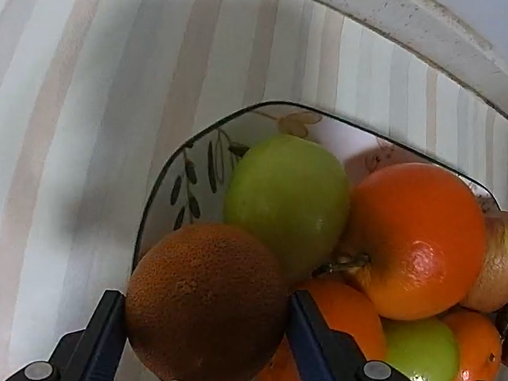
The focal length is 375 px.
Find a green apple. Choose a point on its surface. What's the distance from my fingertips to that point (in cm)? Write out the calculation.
Where the fingertips would meet: pixel (202, 297), depth ≈ 13.1 cm
Green apple: pixel (284, 200), depth ≈ 12.8 cm
Ahead = object depth − fingertip depth = 12.8 − 13.1 = -0.3 cm
Right of the fingertips ≈ 2.8 cm
Down from the fingertips ≈ -3.4 cm
Straight-line distance = √(ahead² + right² + down²) = √((-0.3)² + 2.8² + (-3.4)²) = 4.4 cm
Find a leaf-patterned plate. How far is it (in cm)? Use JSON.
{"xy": [183, 175], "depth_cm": 15.2}
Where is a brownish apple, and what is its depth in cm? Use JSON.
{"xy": [504, 261], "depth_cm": 15.7}
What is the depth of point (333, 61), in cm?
20.4
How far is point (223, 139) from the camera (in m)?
0.16
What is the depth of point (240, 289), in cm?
10.0
